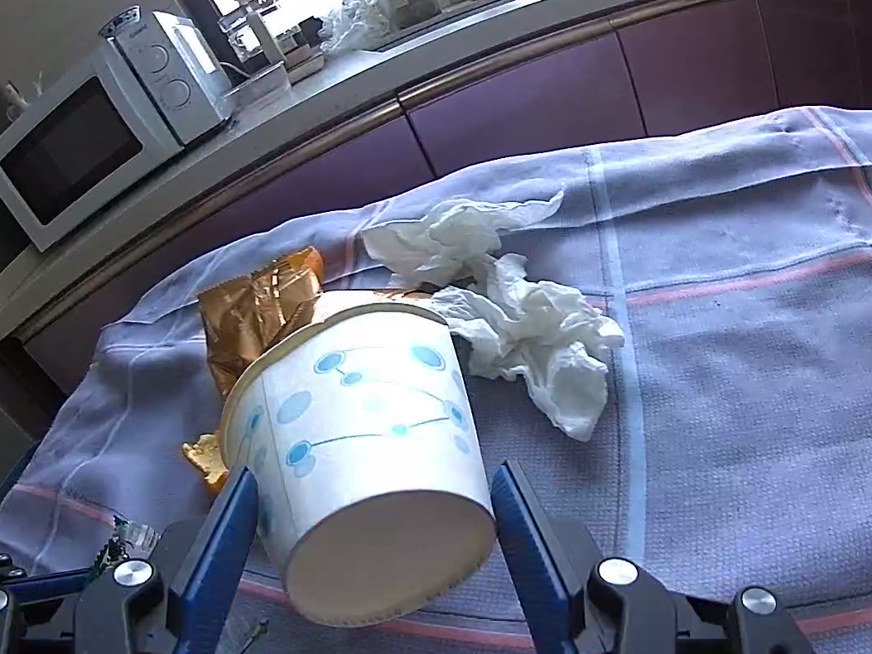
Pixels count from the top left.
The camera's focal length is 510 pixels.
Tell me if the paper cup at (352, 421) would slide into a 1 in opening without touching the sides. No
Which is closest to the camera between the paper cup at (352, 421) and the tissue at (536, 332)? The paper cup is nearer the lens.
